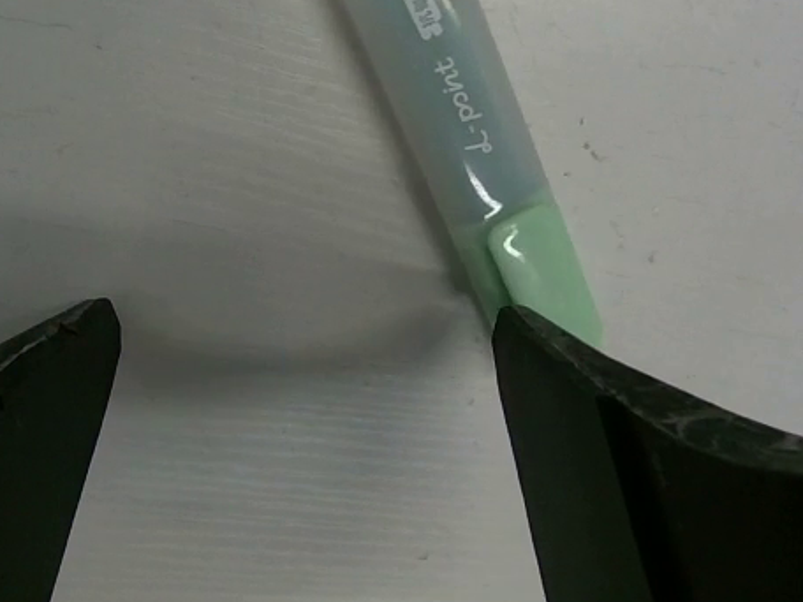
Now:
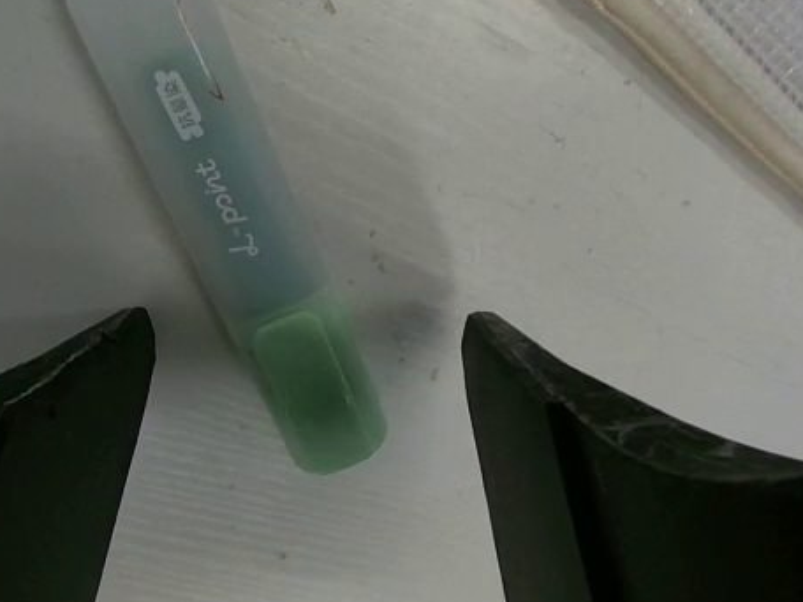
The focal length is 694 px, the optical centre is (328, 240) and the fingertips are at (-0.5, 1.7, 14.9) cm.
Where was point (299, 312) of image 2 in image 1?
[525, 207]
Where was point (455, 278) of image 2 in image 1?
[663, 155]
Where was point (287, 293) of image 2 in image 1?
[514, 188]
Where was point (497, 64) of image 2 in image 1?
out of view
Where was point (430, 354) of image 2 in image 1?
[647, 237]
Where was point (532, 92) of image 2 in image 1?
out of view
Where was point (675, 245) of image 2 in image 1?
out of view
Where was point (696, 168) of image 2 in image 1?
out of view
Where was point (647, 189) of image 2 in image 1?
out of view
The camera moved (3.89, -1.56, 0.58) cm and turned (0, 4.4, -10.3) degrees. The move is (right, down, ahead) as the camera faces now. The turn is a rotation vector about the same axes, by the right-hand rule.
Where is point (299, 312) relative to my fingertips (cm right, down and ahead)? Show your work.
Same point in image 1: (525, 207)
Lens distortion: small
With the camera's turn undone = (525, 207) rotated by (0, -4.4, 10.3) degrees = (471, 238)
Disparity in x = 471 - 299 = 172 px
Pixels from centre = 471 - 328 = 143 px
Depth = (focal length * move right - pixels from centre * move ahead) / disparity = (694 * 3.89 - 143 * 0.58) / 172 = (2699.66 - 82.94) / 172 = 2616.72 / 172 = 15.2 cm
Right of the camera = (x - centre x) * depth / focal length = (299 - 328) * 15.2 / 694 = -0.6 cm
Down from the camera = (y - centre y) * depth / focal length = (312 - 240) * 15.2 / 694 = 1.6 cm
From the fingertips = (right, down, depth) - fingertips = (-0.6, 1.6, 15.2) - (-0.5, 1.7, 14.9) = (-0.1, -0.1, 0.3) cm
Would closing now pinch that exact spot? yes
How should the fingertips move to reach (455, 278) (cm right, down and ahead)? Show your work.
Same point in image 1: (663, 155)
Lens distortion: small
With the camera's turn undone = (663, 155) rotated by (0, -4.4, 10.3) degrees = (609, 212)
Disparity in x = 609 - 455 = 154 px
Pixels from centre = 609 - 328 = 281 px
Depth = (focal length * move right - pixels from centre * move ahead) / disparity = (694 * 3.89 - 281 * 0.58) / 154 = (2699.66 - 162.98) / 154 = 2536.68 / 154 = 16.5 cm
Right of the camera = (x - centre x) * depth / focal length = (455 - 328) * 16.5 / 694 = 3.0 cm
Down from the camera = (y - centre y) * depth / focal length = (278 - 240) * 16.5 / 694 = 0.9 cm
From the fingertips = (right, down, depth) - fingertips = (3.0, 0.9, 16.5) - (-0.5, 1.7, 14.9) = (3.5, -0.8, 1.6) cm
Would closing now pinch that exact spot? no
